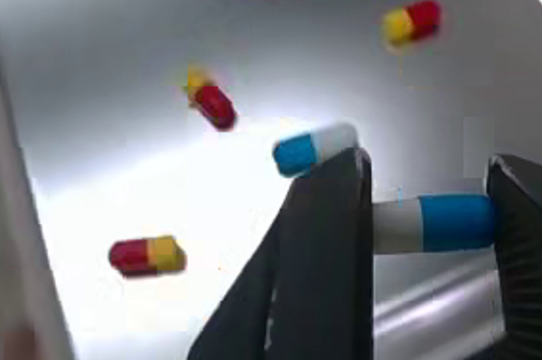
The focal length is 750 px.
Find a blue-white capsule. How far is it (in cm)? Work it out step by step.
Position in the image: (305, 150)
Edges: (275, 162), (357, 135)
Apparent size = sqrt((357 - 275)^2 + (162 - 135)^2) = 86 px
Physical size: about 2.4 cm
Distance = focal length * physical size / apparent size = 750 * 2.4 / 86 = 20.9 cm
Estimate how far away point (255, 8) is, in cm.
23.3
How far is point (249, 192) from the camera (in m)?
0.202
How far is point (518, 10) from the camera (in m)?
0.232
